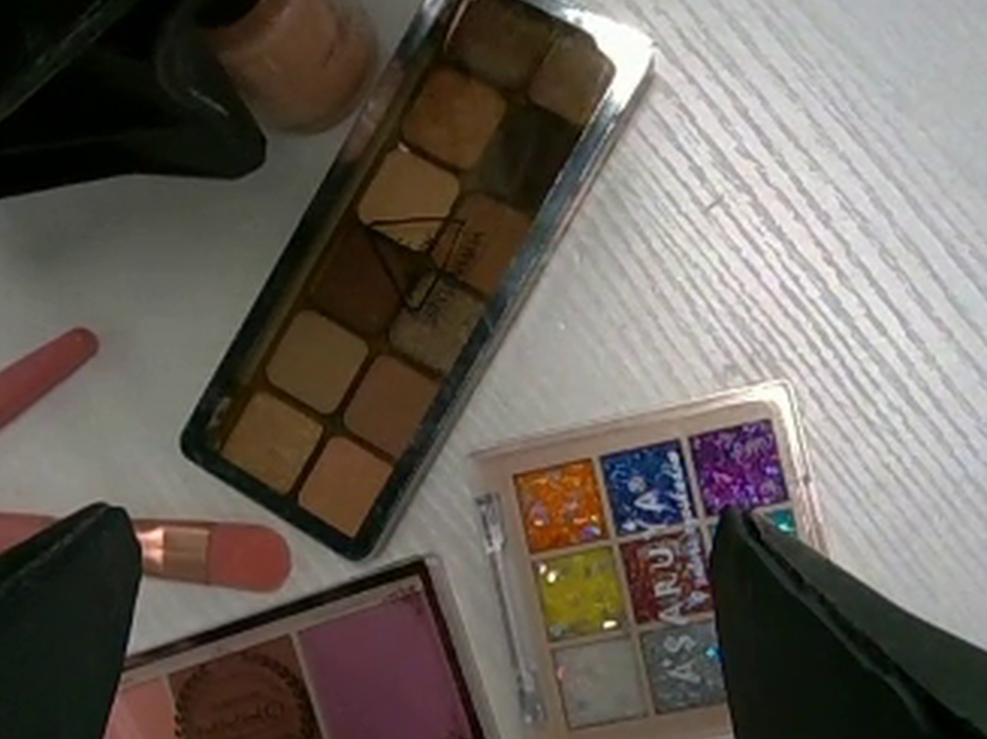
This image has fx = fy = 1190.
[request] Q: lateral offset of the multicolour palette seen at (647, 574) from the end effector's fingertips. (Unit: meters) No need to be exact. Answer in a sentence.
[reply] For the fingers to line up with the multicolour palette seen at (647, 574), the hand should shift 0.04 m right.
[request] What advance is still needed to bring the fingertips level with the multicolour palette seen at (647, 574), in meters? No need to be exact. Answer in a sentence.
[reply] Only counting the approach direction, the multicolour palette seen at (647, 574) is forward of the fingertip plane by 0.05 m.
